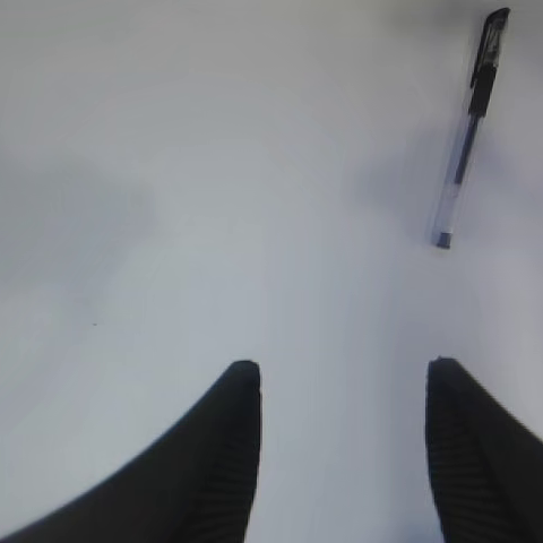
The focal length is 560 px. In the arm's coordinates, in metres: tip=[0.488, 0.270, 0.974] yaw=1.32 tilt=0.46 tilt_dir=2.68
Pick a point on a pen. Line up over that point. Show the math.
Pen: pixel (490, 42)
Spot straight below the gripper: (303, 335)
Gap right in the picture ≈ 0.110 m
Gap up in the picture ≈ 0.175 m
Picture right, in the arm's axes = (cos(yaw), sin(yaw)) = (cos(1.32), sin(1.32)) = (0.248, 0.969)
Picture up, in the arm's axes = (-sin(yaw), cos(yaw)) = (-0.969, 0.248)
Move = gap right × picture right + gap up × picture up = 0.110 × (0.248, 0.969) + 0.175 × (-0.969, 0.248) = (-0.142, 0.150) m
Target = tip + move = (0.488, 0.270) + (-0.142, 0.150) = (0.346, 0.420) m
Length of the move = √((-0.142)² + 0.150²) = 0.207 m
Already lined up (within 0.02 m)? 0.207 ≥ 0.02, so no
